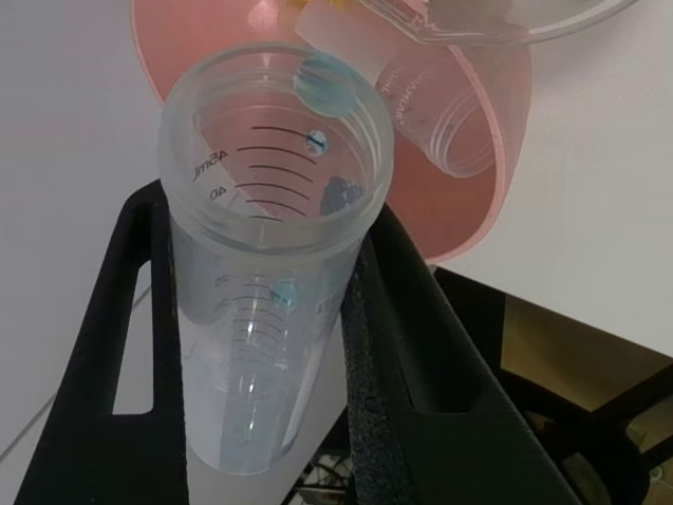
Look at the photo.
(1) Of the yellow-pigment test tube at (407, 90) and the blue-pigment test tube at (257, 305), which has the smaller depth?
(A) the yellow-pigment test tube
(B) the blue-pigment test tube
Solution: B
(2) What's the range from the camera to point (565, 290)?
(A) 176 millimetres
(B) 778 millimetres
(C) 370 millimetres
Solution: C
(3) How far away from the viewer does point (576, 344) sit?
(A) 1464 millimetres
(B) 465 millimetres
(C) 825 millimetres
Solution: A
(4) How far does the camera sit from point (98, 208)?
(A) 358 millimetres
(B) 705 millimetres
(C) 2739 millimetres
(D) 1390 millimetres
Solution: A
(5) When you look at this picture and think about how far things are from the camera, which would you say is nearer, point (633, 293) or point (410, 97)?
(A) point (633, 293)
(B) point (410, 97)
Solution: B
